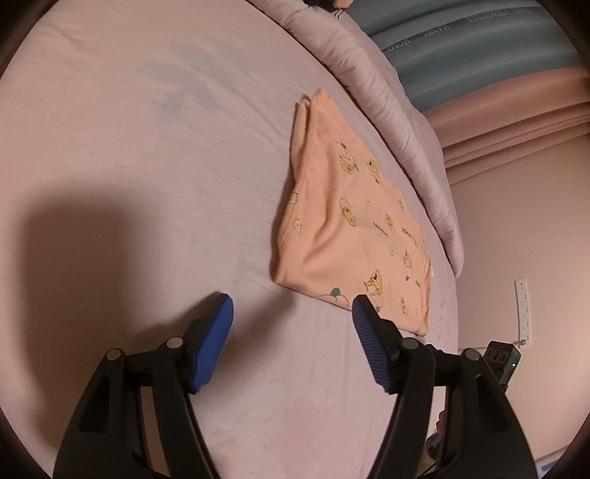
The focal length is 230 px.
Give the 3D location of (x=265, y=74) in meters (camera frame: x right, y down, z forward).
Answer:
(-0.030, -0.171, 0.183)

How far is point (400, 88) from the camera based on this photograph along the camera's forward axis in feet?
2.312

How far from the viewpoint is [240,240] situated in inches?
5.18

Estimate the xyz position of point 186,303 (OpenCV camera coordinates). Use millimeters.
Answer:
(-53, 29, 99)

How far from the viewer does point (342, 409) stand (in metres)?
0.154

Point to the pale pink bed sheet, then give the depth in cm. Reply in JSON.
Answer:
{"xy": [148, 166], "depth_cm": 9.5}

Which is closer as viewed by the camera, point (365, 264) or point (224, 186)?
point (224, 186)

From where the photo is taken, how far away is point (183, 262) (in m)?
0.103

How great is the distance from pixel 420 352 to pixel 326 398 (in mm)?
115

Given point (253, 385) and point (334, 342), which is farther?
point (334, 342)

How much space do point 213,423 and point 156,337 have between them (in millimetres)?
58

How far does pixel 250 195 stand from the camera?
0.473ft

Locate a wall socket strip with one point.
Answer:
[524,310]

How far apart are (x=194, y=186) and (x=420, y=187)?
0.537m

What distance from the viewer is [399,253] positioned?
0.292 metres

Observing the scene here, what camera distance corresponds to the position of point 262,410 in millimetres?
109

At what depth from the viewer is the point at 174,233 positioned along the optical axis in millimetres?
102

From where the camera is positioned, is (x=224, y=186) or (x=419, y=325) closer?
(x=224, y=186)

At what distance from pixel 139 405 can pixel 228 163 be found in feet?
0.450
